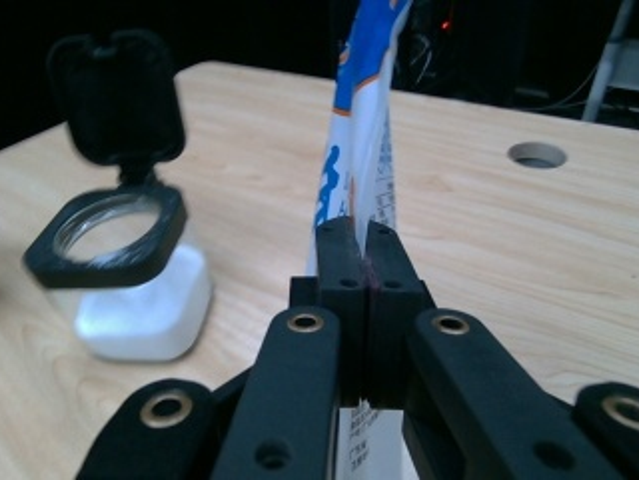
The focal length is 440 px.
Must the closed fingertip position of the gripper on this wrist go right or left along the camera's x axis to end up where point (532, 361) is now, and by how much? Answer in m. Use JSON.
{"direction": "right", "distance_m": 0.108}

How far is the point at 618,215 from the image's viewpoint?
323mm

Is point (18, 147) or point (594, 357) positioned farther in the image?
point (18, 147)

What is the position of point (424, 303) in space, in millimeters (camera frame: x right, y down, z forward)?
(19, 12, 80)

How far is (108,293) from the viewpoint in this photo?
0.24 metres

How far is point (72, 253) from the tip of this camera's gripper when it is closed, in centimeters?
18.5

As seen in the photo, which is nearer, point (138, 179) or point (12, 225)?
point (138, 179)

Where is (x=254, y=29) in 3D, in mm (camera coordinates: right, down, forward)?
(-217, -705, 1446)

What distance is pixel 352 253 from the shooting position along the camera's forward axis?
95mm

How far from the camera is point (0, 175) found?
1.559 feet

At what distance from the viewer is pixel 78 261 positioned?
0.698 feet

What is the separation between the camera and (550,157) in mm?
393

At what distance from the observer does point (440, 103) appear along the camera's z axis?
504 mm

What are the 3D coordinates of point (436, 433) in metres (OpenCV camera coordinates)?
(0.019, 0.031, 0.069)

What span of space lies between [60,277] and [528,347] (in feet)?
0.82

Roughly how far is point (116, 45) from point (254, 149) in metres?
0.23

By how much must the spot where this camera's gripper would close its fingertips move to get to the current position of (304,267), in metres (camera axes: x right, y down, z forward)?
(-0.019, 0.013, 0.201)

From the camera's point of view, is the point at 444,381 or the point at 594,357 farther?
the point at 594,357

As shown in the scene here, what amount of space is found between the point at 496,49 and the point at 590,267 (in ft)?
4.79

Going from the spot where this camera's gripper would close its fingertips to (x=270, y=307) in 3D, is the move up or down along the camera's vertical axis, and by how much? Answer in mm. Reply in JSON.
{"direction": "down", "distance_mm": 38}

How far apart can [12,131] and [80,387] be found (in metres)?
0.83

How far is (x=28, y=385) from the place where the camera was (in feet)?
0.85

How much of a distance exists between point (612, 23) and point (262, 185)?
150.8 centimetres

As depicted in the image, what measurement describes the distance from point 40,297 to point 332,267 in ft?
1.02

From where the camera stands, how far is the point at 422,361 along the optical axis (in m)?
0.07

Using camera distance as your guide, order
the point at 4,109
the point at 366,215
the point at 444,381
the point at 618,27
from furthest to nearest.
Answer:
the point at 618,27 > the point at 4,109 > the point at 366,215 > the point at 444,381

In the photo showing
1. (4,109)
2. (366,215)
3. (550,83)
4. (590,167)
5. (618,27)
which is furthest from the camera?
(550,83)
